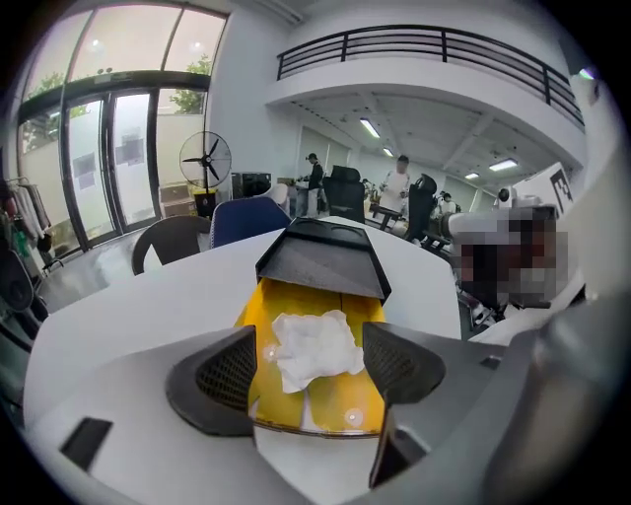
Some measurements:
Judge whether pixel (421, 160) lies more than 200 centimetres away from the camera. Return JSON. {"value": true}
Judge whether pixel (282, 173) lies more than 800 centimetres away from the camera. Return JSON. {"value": false}
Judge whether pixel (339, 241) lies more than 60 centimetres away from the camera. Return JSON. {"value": false}
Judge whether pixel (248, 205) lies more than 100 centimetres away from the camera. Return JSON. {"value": false}
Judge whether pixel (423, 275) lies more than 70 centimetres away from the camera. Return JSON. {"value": false}
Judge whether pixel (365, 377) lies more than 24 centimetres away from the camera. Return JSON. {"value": false}
